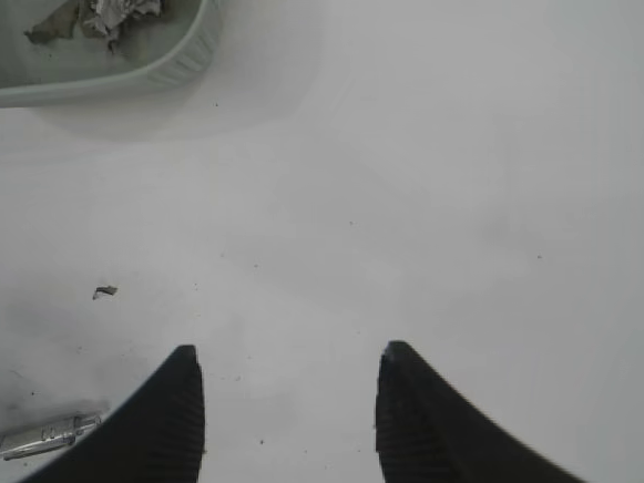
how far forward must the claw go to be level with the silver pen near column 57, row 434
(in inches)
5 in
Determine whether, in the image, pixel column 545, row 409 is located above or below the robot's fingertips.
below
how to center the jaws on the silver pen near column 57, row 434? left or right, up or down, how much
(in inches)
5 in left, then 6 in down
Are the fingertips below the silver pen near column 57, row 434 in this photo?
no
